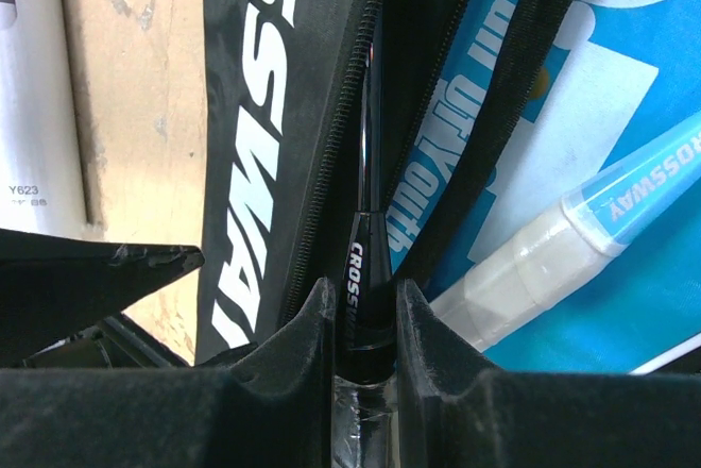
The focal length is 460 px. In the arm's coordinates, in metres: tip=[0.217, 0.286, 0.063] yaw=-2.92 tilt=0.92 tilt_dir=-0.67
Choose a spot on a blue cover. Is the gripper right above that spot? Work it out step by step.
Blue cover: pixel (664, 39)
Going straight down, the gripper lands at: (437, 261)
Error right in the picture: about 0.068 m
Error up in the picture: about 0.074 m
Picture right, in the arm's axes = (cos(yaw), sin(yaw)) = (cos(-2.92), sin(-2.92)) = (-0.976, -0.220)
Picture up, in the arm's axes = (-sin(yaw), cos(yaw)) = (0.220, -0.976)
Move = error right * picture right + error up * picture up = 0.068 * (-0.976, -0.220) + 0.074 * (0.220, -0.976) = (-0.050, -0.087) m
New position = tip + move = (0.217, 0.286) + (-0.050, -0.087) = (0.167, 0.199) m
Length of the move = sqrt((-0.050)^2 + (-0.087)^2) = 0.100 m
Lined up (within 0.02 m)? 0.100 >= 0.02, so no
